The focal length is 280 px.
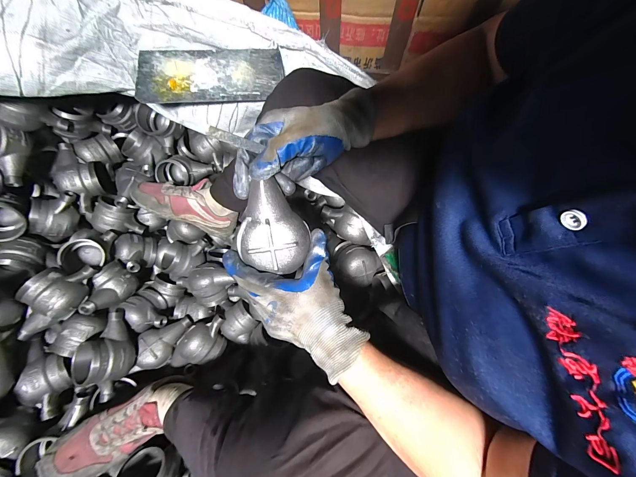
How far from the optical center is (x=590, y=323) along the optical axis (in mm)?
128

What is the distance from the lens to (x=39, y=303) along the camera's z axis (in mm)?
501

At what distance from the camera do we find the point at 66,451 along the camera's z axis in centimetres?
42.2

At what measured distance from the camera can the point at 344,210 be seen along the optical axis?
55.0 centimetres

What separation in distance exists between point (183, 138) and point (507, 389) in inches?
30.24

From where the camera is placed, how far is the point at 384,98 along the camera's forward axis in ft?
1.005

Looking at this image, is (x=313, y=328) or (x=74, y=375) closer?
(x=313, y=328)

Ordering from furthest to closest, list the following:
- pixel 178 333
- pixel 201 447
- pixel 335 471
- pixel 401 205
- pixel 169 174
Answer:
pixel 169 174 → pixel 178 333 → pixel 401 205 → pixel 201 447 → pixel 335 471

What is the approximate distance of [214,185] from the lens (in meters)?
0.595

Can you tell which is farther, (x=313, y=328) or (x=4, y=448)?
(x=4, y=448)

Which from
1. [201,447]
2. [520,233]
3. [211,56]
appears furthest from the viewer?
[211,56]

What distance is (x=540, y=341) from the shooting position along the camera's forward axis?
152mm

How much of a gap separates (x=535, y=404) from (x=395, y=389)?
0.118m

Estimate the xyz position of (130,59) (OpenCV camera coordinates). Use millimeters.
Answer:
(-309, -296, 459)

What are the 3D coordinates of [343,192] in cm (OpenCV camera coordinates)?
(4.2, -7.6, 45.4)

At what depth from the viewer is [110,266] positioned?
0.605m

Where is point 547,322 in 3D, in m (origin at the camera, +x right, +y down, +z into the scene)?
(0.122, 0.045, 0.148)

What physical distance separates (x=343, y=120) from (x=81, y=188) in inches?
24.82

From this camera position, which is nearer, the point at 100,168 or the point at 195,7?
the point at 195,7

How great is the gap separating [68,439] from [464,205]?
645mm

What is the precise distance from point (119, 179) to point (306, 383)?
617 millimetres

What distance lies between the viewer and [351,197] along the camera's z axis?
448 millimetres

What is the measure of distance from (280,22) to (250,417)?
0.579m
